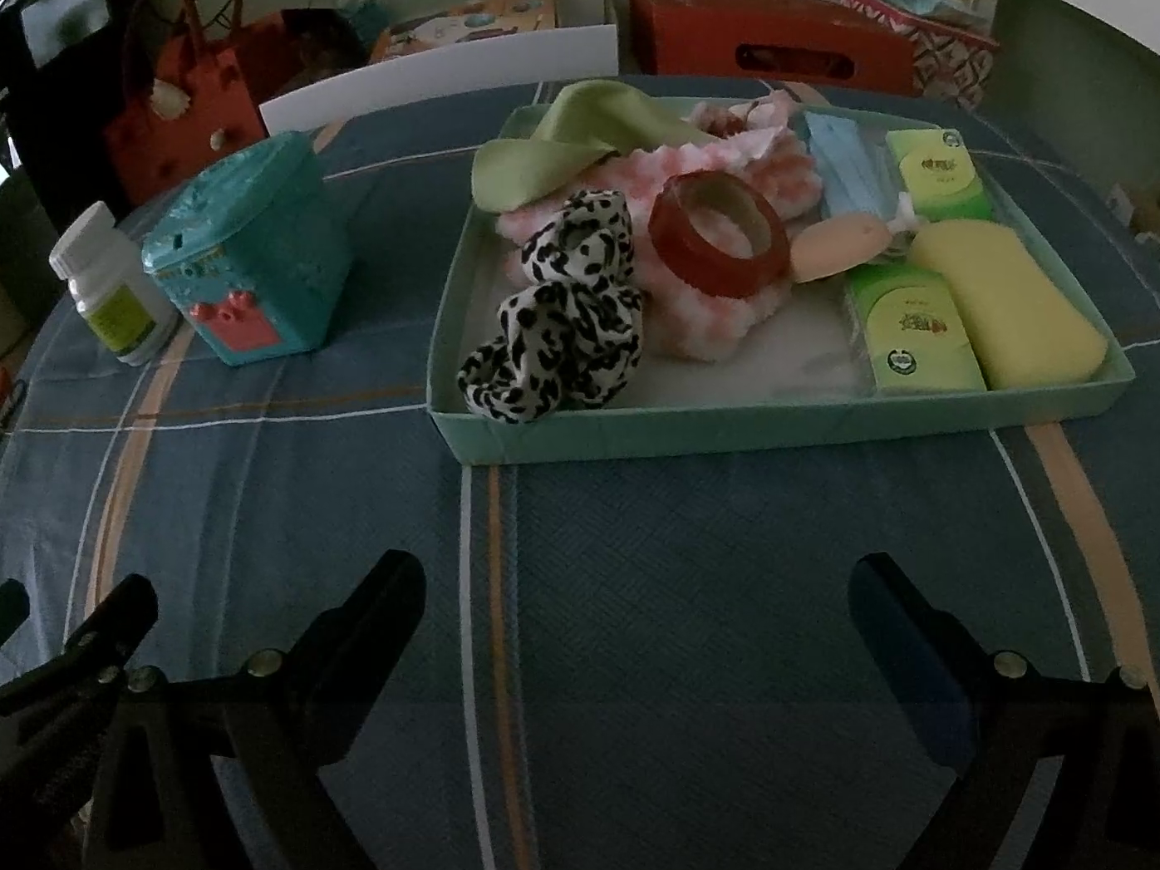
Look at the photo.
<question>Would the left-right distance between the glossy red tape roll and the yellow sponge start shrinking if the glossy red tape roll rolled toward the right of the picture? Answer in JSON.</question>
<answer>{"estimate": "yes"}</answer>
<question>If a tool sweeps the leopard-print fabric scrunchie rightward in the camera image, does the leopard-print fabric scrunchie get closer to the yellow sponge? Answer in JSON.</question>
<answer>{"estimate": "yes"}</answer>
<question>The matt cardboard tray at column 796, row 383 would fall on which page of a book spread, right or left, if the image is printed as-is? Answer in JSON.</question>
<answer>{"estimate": "right"}</answer>
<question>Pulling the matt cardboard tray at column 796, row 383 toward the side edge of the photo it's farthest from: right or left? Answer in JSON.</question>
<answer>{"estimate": "left"}</answer>
